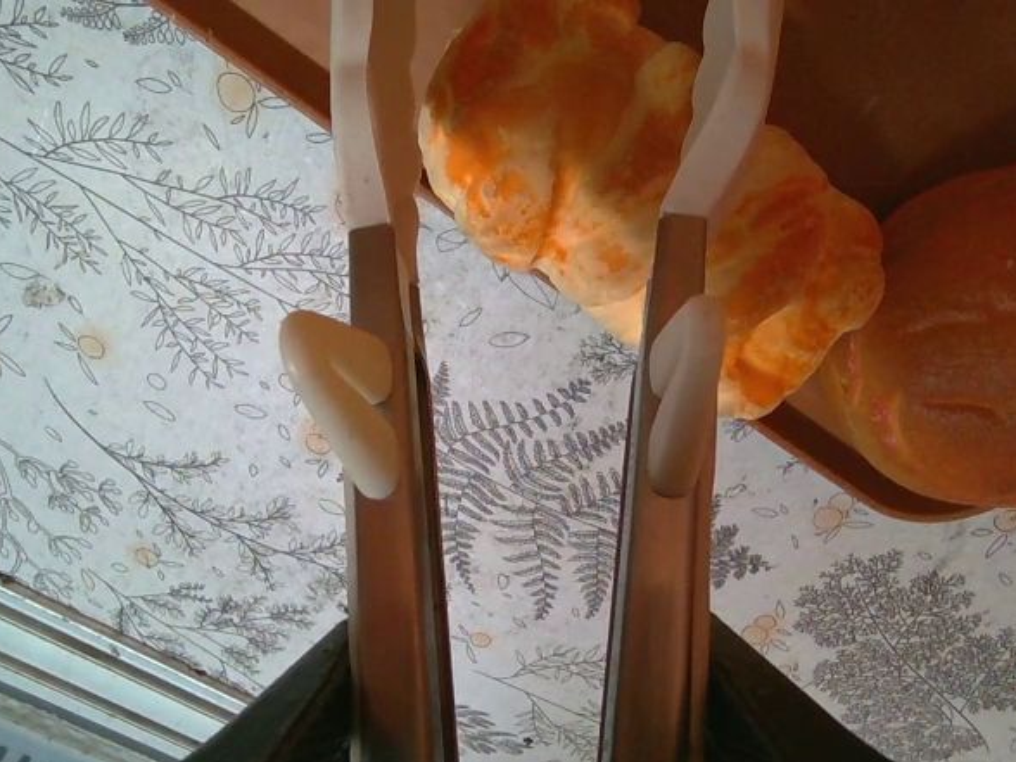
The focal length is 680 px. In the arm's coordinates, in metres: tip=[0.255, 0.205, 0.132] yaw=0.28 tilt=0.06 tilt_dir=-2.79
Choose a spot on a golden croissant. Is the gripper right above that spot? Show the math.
Golden croissant: pixel (562, 165)
Going straight down, the gripper lands at: (543, 341)
Gap right in the picture ≈ 0.005 m
Gap up in the picture ≈ 0.057 m
Picture right, in the arm's axes = (cos(yaw), sin(yaw)) = (cos(0.28), sin(0.28)) = (0.961, 0.276)
Picture up, in the arm's axes = (-sin(yaw), cos(yaw)) = (-0.276, 0.961)
Move = gap right × picture right + gap up × picture up = 0.005 × (0.961, 0.276) + 0.057 × (-0.276, 0.961) = (-0.011, 0.056) m
New position = tip + move = (0.255, 0.205) + (-0.011, 0.056) = (0.244, 0.261) m
Distance to move = √((-0.011)² + 0.056²) = 0.057 m
Lined up (within 0.02 m)? 0.057 ≥ 0.02, so no
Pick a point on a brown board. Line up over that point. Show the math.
Brown board: pixel (856, 87)
Going straight down, the gripper lands at: (543, 341)
Gap right in the picture ≈ 0.076 m
Gap up in the picture ≈ 0.070 m
Picture right, in the arm's axes = (cos(yaw), sin(yaw)) = (cos(0.28), sin(0.28)) = (0.961, 0.276)
Picture up, in the arm's axes = (-sin(yaw), cos(yaw)) = (-0.276, 0.961)
Move = gap right × picture right + gap up × picture up = 0.076 × (0.961, 0.276) + 0.070 × (-0.276, 0.961) = (0.054, 0.088) m
New position = tip + move = (0.255, 0.205) + (0.054, 0.088) = (0.309, 0.293) m
Distance to move = √(0.054² + 0.088²) = 0.103 m
Already lined up (within 0.02 m)? 0.103 ≥ 0.02, so no
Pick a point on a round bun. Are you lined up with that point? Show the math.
Round bun: pixel (959, 344)
Going straight down, the gripper lands at: (543, 341)
Gap right in the picture ≈ 0.095 m
Gap up in the picture ≈ 0.017 m
Picture right, in the arm's axes = (cos(yaw), sin(yaw)) = (cos(0.28), sin(0.28)) = (0.961, 0.276)
Picture up, in the arm's axes = (-sin(yaw), cos(yaw)) = (-0.276, 0.961)
Move = gap right × picture right + gap up × picture up = 0.095 × (0.961, 0.276) + 0.017 × (-0.276, 0.961) = (0.087, 0.043) m
New position = tip + move = (0.255, 0.205) + (0.087, 0.043) = (0.342, 0.248) m
Distance to move = √(0.087² + 0.043²) = 0.097 m
Lined up (within 0.02 m)? 0.097 ≥ 0.02, so no
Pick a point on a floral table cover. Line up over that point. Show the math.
Floral table cover: pixel (147, 344)
Going straight down, the gripper lands at: (543, 341)
Gap right in the picture ≈ -0.126 m
Gap up in the picture ≈ -0.001 m
Picture right, in the arm's axes = (cos(yaw), sin(yaw)) = (cos(0.28), sin(0.28)) = (0.961, 0.276)
Picture up, in the arm's axes = (-sin(yaw), cos(yaw)) = (-0.276, 0.961)
Move = gap right × picture right + gap up × picture up = -0.126 × (0.961, 0.276) + (-0.001) × (-0.276, 0.961) = (-0.121, -0.036) m
New position = tip + move = (0.255, 0.205) + (-0.121, -0.036) = (0.134, 0.169) m
Distance to move = √((-0.121)² + (-0.036)²) = 0.126 m
Already lined up (within 0.02 m)? 0.126 ≥ 0.02, so no
